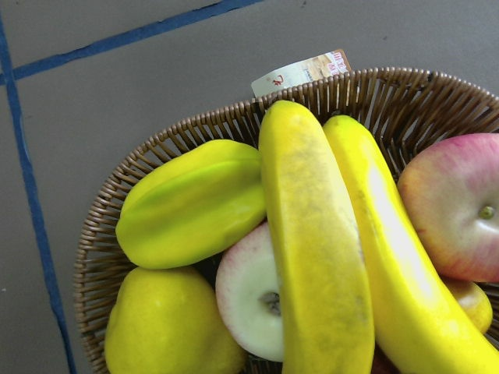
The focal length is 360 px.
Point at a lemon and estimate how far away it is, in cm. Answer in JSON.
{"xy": [167, 329], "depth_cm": 19.5}
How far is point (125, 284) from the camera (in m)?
0.218
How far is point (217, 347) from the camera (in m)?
0.211
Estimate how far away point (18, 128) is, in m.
0.292
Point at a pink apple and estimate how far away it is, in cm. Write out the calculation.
Location: (449, 183)
Edges: (448, 139), (448, 276)
Apparent size = 276 - 139 = 137 px
Physical size ≈ 7.3 cm
Depth = focal length × physical size / apparent size = 360 × 7.3 / 137 = 19.2 cm
